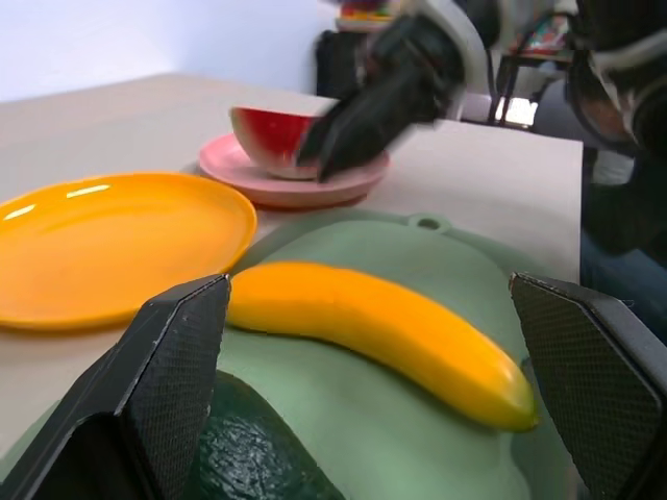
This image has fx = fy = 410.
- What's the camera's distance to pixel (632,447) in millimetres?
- The depth is 61 millimeters.
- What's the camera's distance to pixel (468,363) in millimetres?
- The depth is 181 millimeters.
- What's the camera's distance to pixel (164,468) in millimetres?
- The depth is 65 millimeters.
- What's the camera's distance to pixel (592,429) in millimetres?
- The depth is 70 millimeters.
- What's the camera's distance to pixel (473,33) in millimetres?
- The depth is 231 millimeters.
